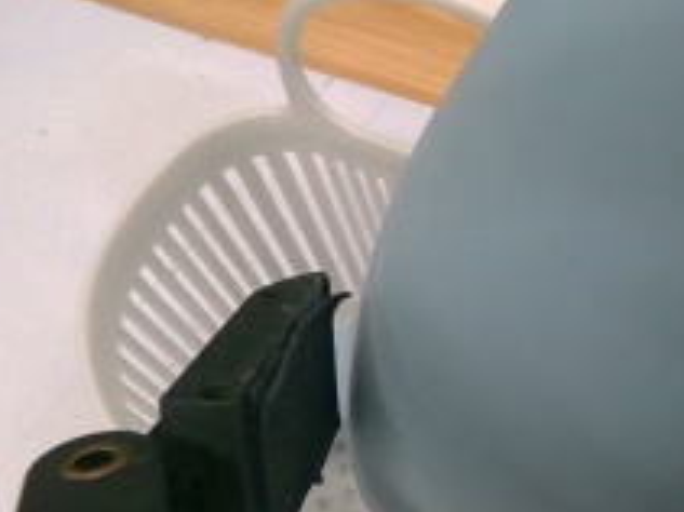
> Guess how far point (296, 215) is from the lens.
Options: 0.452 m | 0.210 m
0.210 m
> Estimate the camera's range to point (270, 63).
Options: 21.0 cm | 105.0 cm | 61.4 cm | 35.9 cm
35.9 cm
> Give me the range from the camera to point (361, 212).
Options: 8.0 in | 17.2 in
8.0 in
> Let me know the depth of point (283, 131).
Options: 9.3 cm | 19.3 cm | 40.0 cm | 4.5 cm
19.3 cm
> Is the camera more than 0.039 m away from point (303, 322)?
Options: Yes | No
Yes
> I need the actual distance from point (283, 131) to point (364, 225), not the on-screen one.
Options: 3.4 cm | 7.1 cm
3.4 cm
